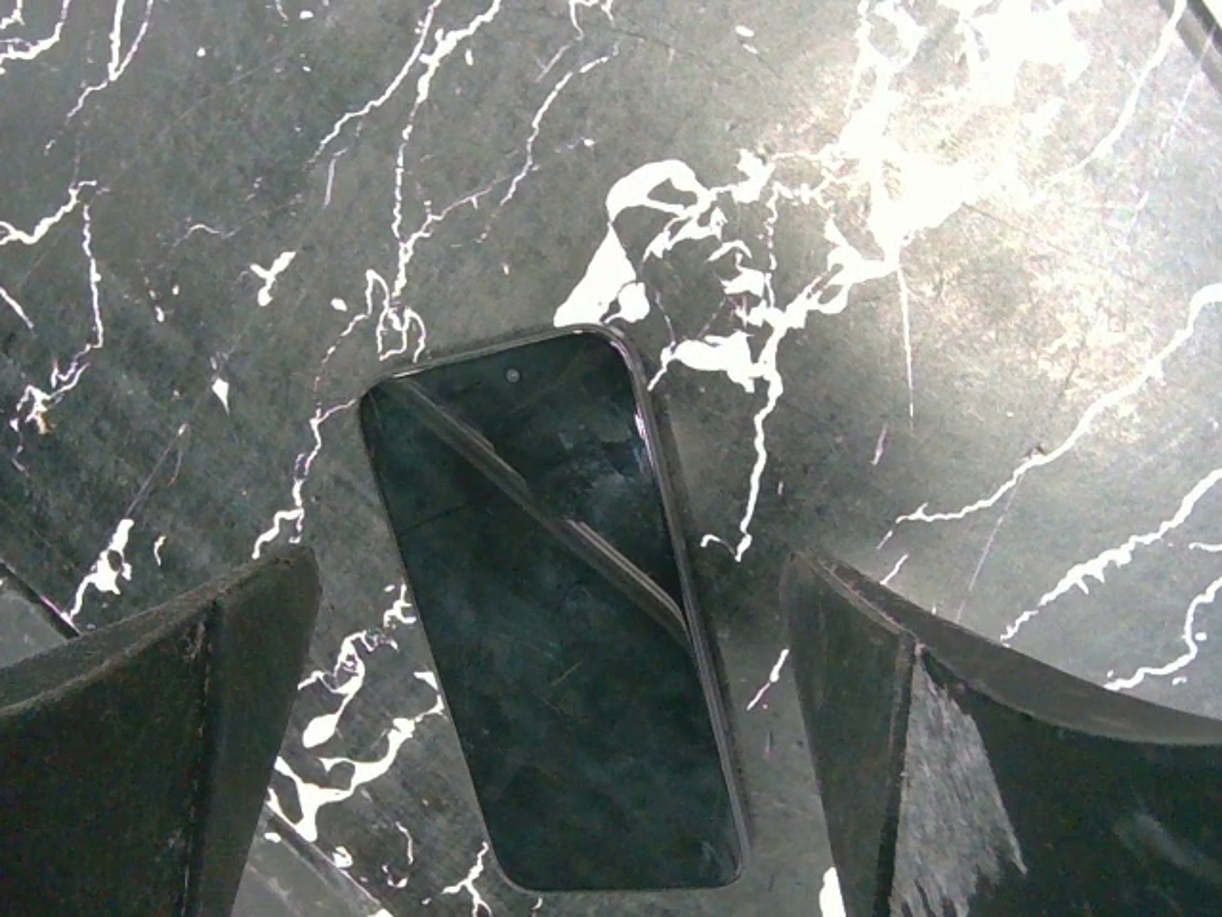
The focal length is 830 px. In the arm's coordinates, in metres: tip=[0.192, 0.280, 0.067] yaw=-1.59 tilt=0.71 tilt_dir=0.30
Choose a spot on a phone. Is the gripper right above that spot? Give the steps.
Phone: at (506, 430)
Going straight down, the gripper lands at: (605, 503)
Offset right in the image ~ -0.023 m
Offset up in the image ~ 0.017 m
Image right, in the arm's axes = (cos(yaw), sin(yaw)) = (cos(-1.59), sin(-1.59)) = (-0.019, -1.000)
Image up, in the arm's axes = (-sin(yaw), cos(yaw)) = (1.000, -0.019)
Move = offset right * image right + offset up * image up = -0.023 * (-0.019, -1.000) + 0.017 * (1.000, -0.019) = (0.017, 0.023) m
Goal = tip + move = (0.192, 0.280) + (0.017, 0.023) = (0.209, 0.303) m
Distance to move = sqrt(0.017**2 + 0.023**2) = 0.029 m
Lined up (within 0.02 m)? 0.029 >= 0.02, so no
